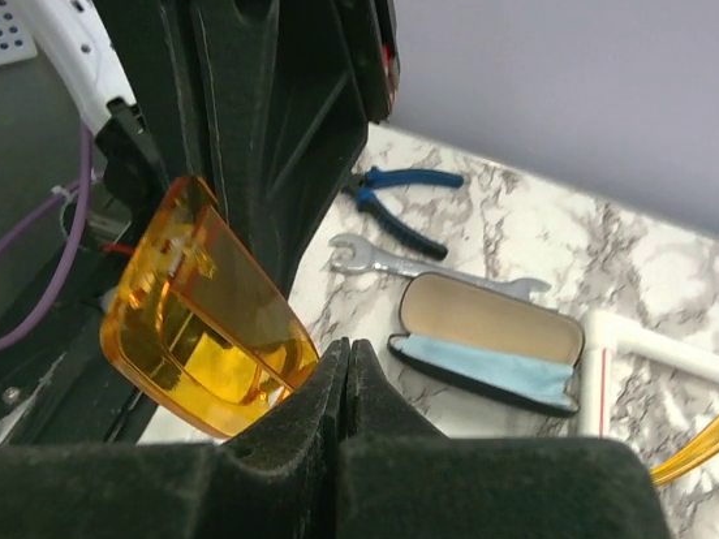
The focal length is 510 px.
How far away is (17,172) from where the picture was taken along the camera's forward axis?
1.624ft

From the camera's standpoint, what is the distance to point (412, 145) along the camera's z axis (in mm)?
605

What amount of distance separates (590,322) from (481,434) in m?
0.15

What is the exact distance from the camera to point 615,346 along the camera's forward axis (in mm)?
442

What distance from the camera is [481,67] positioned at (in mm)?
574

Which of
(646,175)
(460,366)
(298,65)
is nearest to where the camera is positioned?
(298,65)

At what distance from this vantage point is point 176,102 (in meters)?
0.12

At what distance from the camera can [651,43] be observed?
50.1cm

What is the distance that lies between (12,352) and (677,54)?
656mm

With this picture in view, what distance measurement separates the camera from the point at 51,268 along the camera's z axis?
0.44 metres

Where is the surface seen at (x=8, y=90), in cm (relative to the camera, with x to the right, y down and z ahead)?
(-37.6, -19.2, 55.6)

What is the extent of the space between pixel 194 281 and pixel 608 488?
0.296 ft

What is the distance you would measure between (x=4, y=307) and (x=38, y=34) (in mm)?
213

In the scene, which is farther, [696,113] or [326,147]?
[696,113]

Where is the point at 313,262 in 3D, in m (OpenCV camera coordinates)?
(-0.043, -0.007, 0.486)

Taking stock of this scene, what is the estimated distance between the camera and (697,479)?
16.11 inches

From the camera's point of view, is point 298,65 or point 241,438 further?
point 298,65

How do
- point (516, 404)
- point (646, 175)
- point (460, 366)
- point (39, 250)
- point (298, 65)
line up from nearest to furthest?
point (298, 65)
point (516, 404)
point (460, 366)
point (39, 250)
point (646, 175)

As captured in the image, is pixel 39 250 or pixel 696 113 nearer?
pixel 39 250

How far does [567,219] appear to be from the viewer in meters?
0.57

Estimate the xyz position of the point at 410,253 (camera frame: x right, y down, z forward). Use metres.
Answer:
(0.051, -0.016, 0.507)

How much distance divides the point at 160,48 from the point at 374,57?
5.8 cm

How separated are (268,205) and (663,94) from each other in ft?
1.83
